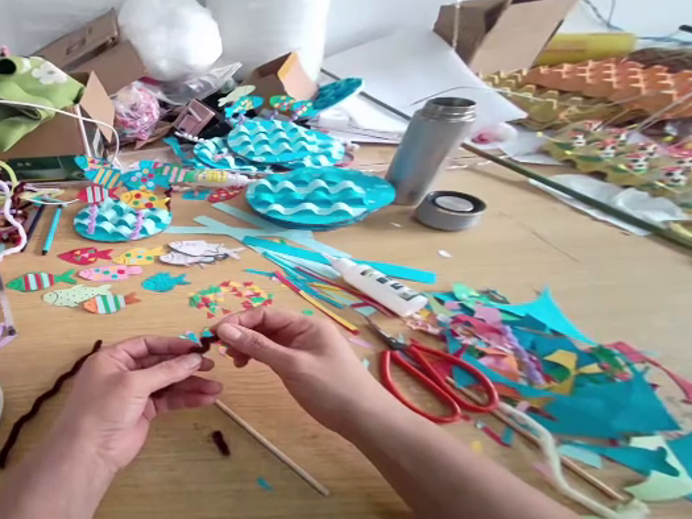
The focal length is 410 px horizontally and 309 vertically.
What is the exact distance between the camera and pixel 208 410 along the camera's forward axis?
350 millimetres

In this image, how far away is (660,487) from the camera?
1.387ft

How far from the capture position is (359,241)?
1.956 ft

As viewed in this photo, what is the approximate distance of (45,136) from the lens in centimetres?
45.6

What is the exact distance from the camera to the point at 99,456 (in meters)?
0.23

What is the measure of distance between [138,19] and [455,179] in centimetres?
73.6

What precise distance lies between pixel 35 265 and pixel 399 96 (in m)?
0.81

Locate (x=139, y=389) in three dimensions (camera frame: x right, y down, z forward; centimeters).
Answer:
(-12.5, 11.6, 25.7)

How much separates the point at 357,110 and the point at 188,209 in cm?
48.5

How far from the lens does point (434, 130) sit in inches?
23.79

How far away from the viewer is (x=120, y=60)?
2.265 ft

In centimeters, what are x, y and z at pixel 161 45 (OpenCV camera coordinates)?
(-32.5, -56.9, 72.1)

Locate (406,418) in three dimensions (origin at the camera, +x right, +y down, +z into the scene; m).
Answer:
(0.027, 0.126, 0.314)

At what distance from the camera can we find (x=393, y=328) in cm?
48.1

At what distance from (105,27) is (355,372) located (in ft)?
3.21

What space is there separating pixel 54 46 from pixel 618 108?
3.628 ft

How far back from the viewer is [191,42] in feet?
2.61
